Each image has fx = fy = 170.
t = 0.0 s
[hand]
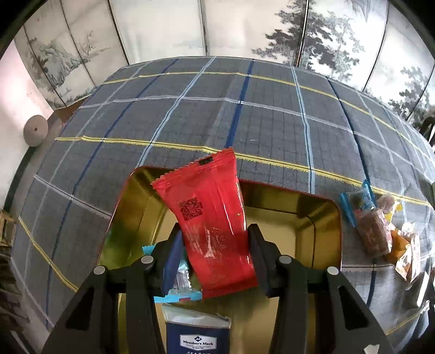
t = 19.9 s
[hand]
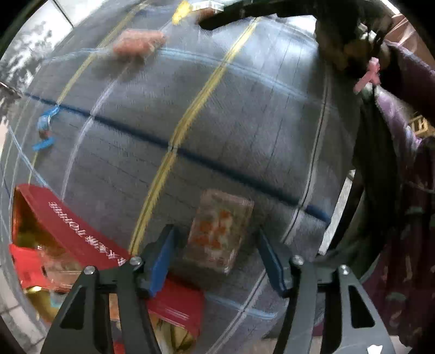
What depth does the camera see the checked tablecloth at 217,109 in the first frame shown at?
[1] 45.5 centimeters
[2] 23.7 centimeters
2
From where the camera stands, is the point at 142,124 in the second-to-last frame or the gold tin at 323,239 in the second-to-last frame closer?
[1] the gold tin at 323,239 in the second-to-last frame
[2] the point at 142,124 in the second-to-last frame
1
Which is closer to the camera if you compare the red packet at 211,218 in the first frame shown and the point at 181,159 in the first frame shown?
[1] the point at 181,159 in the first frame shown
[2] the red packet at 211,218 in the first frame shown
2
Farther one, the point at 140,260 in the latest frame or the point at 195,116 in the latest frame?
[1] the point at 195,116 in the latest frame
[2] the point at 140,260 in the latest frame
1
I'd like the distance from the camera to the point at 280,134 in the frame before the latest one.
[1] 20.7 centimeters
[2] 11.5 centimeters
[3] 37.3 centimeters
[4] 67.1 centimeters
1
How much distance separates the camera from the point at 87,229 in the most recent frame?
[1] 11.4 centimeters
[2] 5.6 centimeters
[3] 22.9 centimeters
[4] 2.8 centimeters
1
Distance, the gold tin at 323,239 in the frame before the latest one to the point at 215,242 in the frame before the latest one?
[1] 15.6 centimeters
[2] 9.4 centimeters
2
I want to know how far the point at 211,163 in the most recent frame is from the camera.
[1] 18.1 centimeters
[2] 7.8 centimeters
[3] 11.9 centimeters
3
